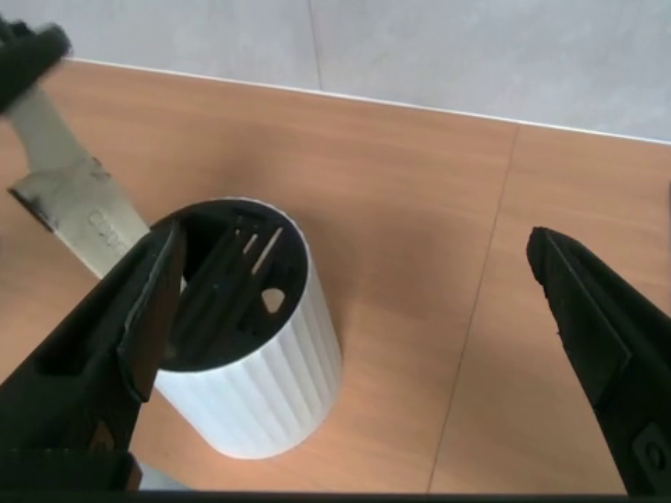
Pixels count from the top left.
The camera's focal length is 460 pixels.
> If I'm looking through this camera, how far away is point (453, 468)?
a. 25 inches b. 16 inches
b
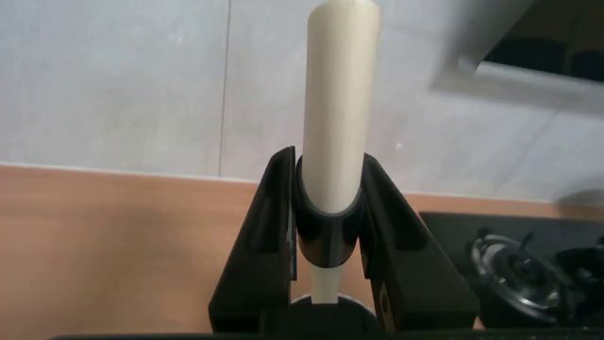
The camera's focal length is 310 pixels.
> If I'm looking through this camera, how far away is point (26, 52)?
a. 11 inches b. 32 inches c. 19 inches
c
